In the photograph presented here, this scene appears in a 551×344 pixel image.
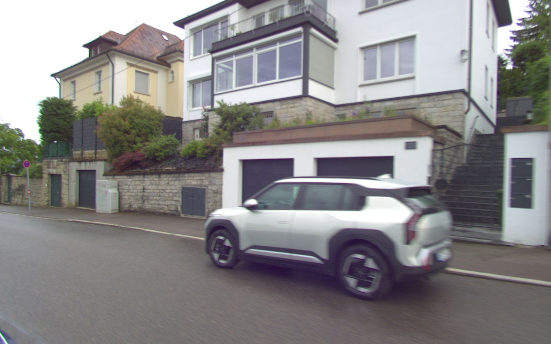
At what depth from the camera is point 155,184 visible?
15.2 m

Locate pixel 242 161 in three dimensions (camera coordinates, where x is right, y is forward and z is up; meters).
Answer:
(-1.19, 12.29, 0.36)

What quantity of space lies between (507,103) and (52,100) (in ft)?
117

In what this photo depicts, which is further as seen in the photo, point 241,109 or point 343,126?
point 241,109

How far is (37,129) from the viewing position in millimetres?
24261

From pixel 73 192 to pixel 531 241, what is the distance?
22159 millimetres

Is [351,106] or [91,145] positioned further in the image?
[91,145]

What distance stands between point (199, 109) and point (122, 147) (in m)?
5.43

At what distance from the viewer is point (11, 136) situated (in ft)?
200

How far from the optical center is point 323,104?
600 inches

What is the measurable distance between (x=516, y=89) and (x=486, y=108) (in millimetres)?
13966

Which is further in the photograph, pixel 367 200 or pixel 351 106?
pixel 351 106

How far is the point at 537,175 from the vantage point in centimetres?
692

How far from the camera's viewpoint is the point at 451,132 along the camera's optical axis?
11.3m

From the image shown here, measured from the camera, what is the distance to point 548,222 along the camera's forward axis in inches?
267

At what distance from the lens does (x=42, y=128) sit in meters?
24.0

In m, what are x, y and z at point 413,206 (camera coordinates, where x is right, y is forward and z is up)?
(1.64, 4.05, -0.40)

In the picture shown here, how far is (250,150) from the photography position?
11728 millimetres

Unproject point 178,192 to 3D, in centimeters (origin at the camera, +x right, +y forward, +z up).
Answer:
(-403, 1417, -81)

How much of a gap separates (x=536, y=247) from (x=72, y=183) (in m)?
22.4

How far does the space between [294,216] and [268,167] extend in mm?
6641

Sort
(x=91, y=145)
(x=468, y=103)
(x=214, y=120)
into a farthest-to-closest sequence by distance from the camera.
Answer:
1. (x=91, y=145)
2. (x=214, y=120)
3. (x=468, y=103)

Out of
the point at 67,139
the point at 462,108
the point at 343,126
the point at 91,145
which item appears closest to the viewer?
the point at 343,126
